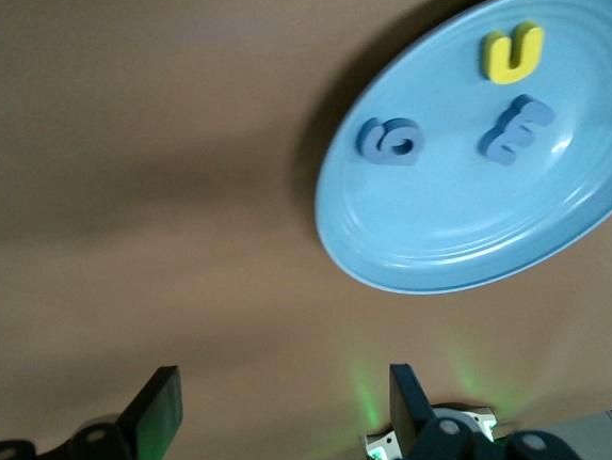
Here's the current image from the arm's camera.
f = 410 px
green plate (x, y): not in this picture
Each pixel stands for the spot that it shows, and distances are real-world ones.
Euclidean the spot at (574,278)–the spot at (332,450): 41.9 cm
the blue plate at (439,256) depth value: 27.5 cm
spatial distance the spot at (285,96) to the spot at (226,290): 14.8 cm
